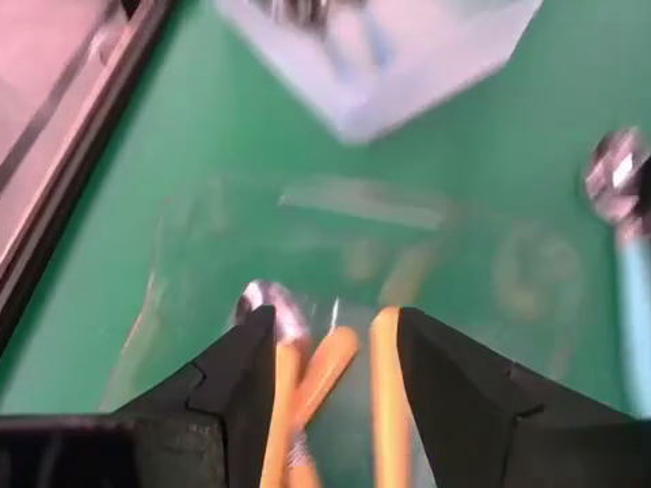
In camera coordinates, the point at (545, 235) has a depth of 29cm.
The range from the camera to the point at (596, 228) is 29cm.
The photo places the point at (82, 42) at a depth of 198cm.
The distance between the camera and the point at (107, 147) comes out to 35cm.
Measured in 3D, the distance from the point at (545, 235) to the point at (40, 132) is 203cm.
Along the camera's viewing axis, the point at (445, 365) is 8cm out.
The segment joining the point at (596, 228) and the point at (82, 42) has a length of 233cm.
